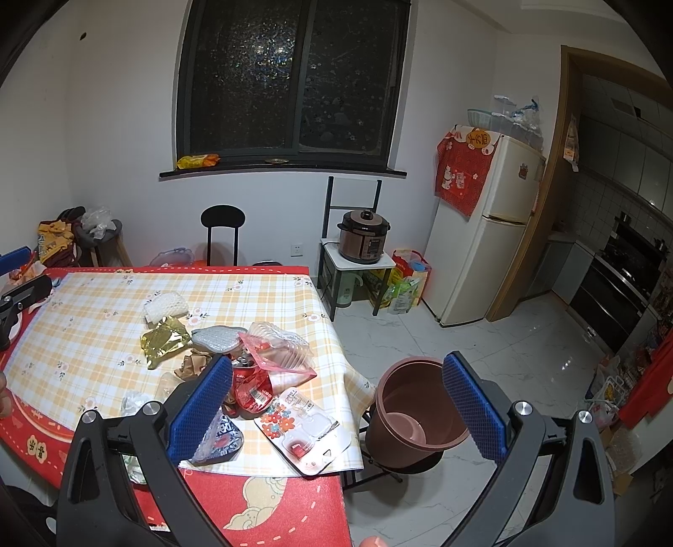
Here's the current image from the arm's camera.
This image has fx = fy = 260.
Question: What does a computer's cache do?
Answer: It keeps frequently used data close at hand so it can be reached faster.

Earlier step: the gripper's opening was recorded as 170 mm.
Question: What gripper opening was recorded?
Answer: 170 mm

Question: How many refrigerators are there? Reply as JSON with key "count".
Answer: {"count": 1}

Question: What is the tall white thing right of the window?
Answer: A refrigerator

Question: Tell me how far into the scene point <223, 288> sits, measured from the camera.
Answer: 0.718 metres

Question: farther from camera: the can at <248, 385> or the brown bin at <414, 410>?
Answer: The brown bin

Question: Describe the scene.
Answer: A table with a checked cloth over a red one holds a pile of wrappers and other litter, with an open bin beside it. Behind it are a dark window, a cooker on a chair and a white fridge. A doorway on the right leads to a kitchen, and two gripper jaws with blue pads are in the foreground.

